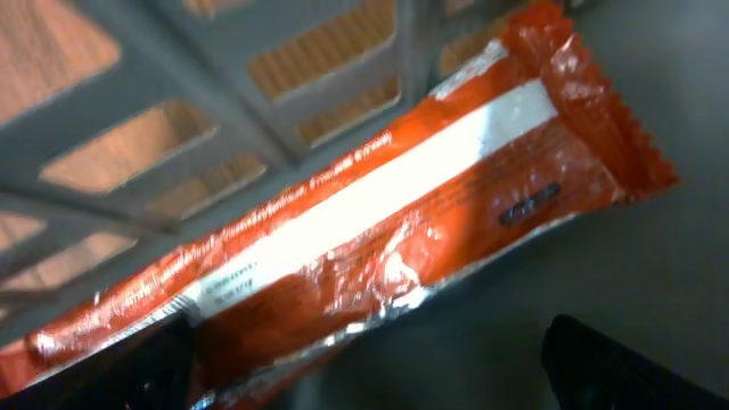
The point at column 540, row 361 has a depth from the camera of 11 cm.
When the point at column 545, row 353 and the point at column 688, row 384 are compared by distance to the camera, the closer is the point at column 688, row 384.
Looking through the camera, the point at column 153, row 331 is about 8 cm away.
From where the picture was taken, the point at column 108, row 178 is about 14 cm away.
The camera is separated from the point at column 170, row 361 by 9 cm.
The image puts the point at column 123, row 146 at a depth of 15 cm.
A string stretched from the point at column 545, row 353 to the point at column 170, row 361 would measure 9 cm.
